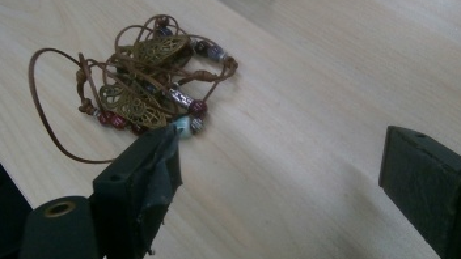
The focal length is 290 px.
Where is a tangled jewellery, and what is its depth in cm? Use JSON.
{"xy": [143, 102], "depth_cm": 12.8}
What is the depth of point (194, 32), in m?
0.156
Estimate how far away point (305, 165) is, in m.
0.124
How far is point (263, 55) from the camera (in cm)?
14.7
